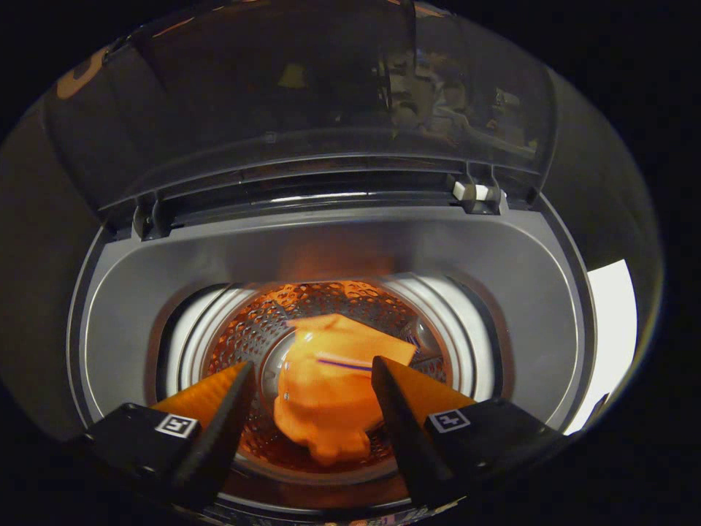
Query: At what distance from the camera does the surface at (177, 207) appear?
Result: 148mm
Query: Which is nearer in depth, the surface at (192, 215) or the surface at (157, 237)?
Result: the surface at (157, 237)
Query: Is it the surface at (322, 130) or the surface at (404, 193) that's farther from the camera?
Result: the surface at (404, 193)
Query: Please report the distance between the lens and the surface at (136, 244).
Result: 124mm
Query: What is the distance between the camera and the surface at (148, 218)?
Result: 130mm
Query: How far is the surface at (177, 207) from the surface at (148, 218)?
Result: 28mm
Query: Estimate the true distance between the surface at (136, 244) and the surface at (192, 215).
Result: 56mm
